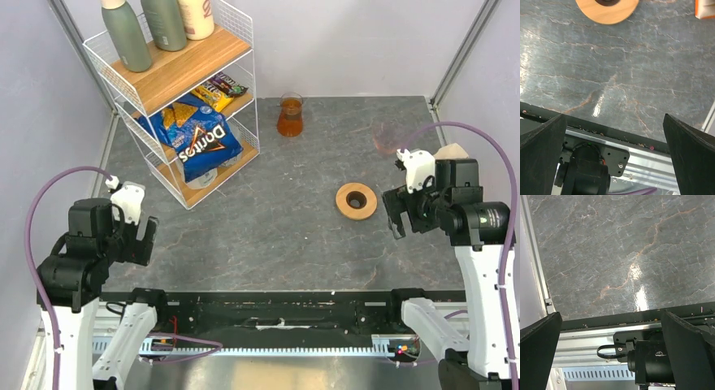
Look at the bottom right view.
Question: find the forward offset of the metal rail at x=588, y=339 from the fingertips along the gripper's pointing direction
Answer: 10.2 centimeters

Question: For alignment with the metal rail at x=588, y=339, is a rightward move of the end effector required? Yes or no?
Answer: no

